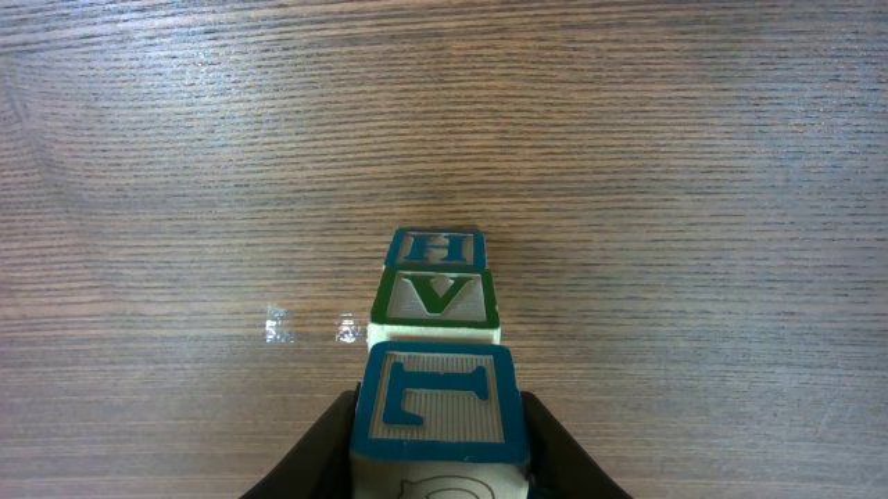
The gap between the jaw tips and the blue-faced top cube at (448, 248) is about 53 mm.
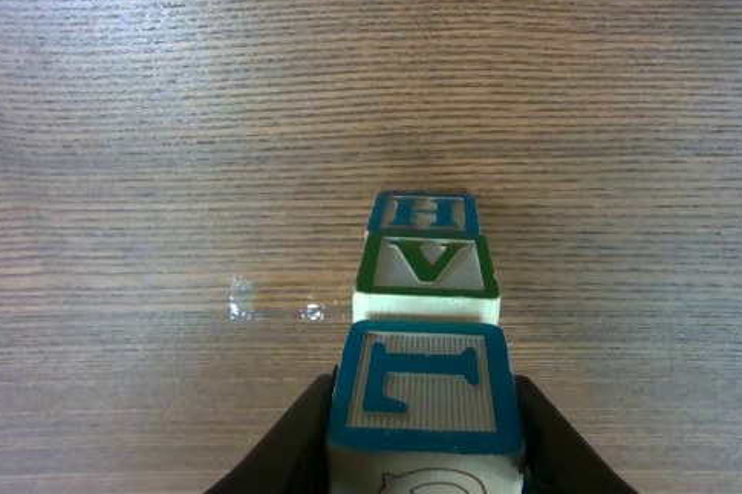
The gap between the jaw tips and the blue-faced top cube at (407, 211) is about 56 mm.
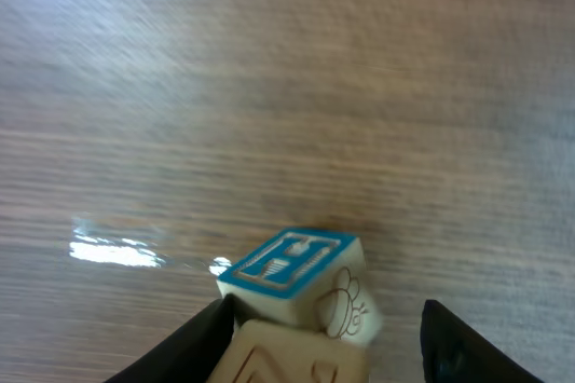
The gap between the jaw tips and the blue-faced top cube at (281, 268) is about 18 mm.
